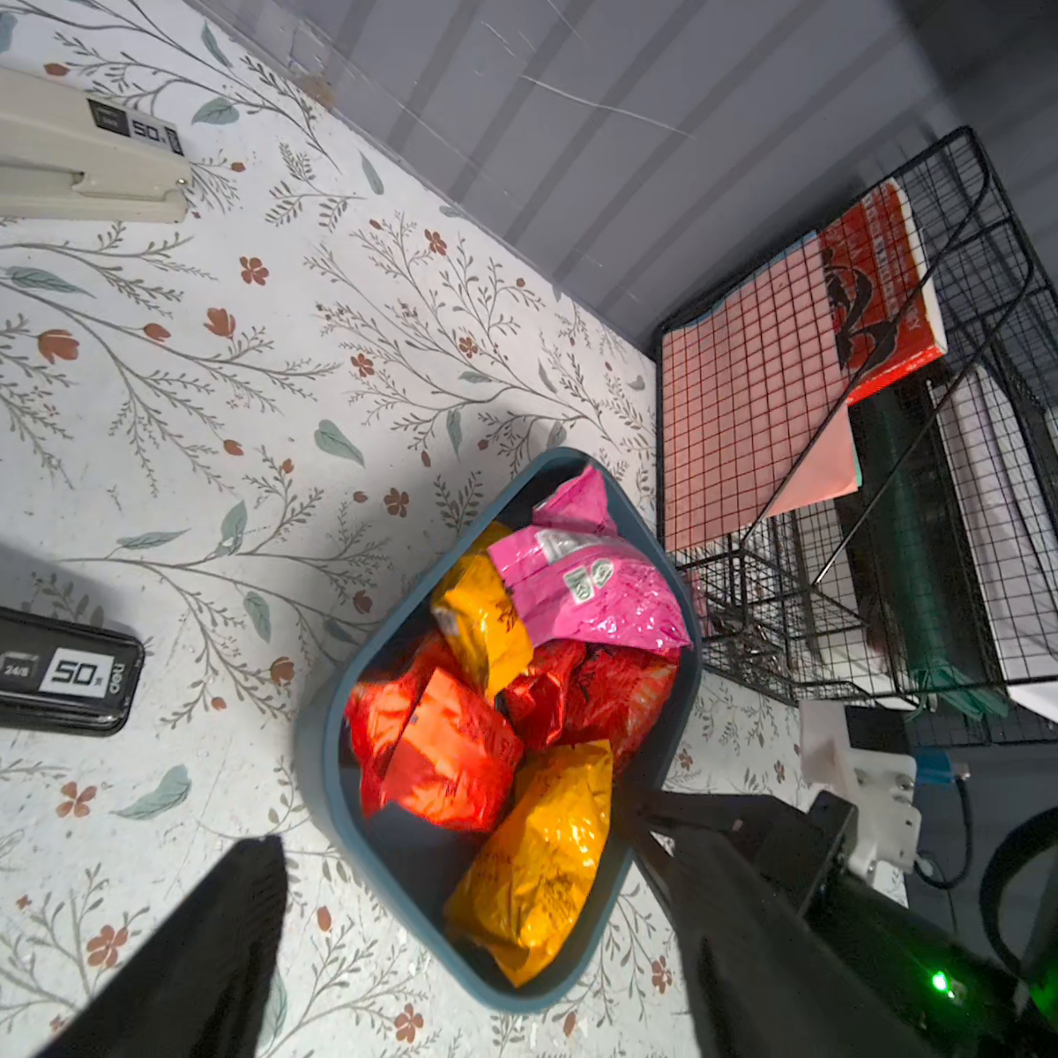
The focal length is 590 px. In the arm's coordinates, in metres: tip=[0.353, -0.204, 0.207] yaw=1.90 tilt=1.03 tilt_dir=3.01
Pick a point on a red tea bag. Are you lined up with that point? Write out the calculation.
Red tea bag: at (456, 758)
Where the gripper would land if lowered vertically: (185, 831)
Error right in the image ≈ 0.102 m
Error up in the image ≈ 0.027 m
Image right, in the arm's axes = (cos(yaw), sin(yaw)) = (cos(1.90), sin(1.90)) = (-0.323, 0.946)
Image up, in the arm's axes = (-sin(yaw), cos(yaw)) = (-0.946, -0.323)
Move = error right * image right + error up * image up = 0.102 * (-0.323, 0.946) + 0.027 * (-0.946, -0.323) = (-0.058, 0.088) m
New position = tip + move = (0.353, -0.204) + (-0.058, 0.088) = (0.295, -0.116) m
Distance to move = sqrt((-0.058)^2 + 0.088^2) = 0.105 m
Lined up (within 0.02 m)? 0.105 >= 0.02, so no
